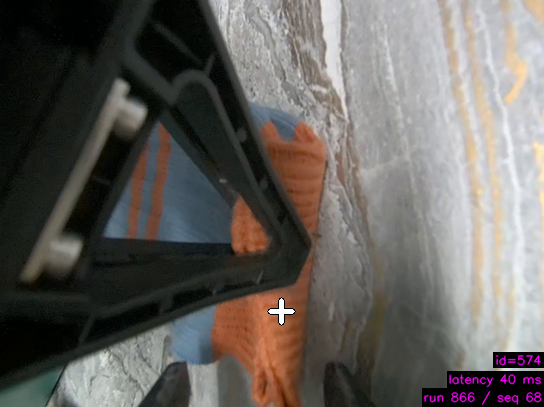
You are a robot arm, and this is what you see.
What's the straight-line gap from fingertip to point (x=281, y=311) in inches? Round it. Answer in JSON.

{"result_in": 1}

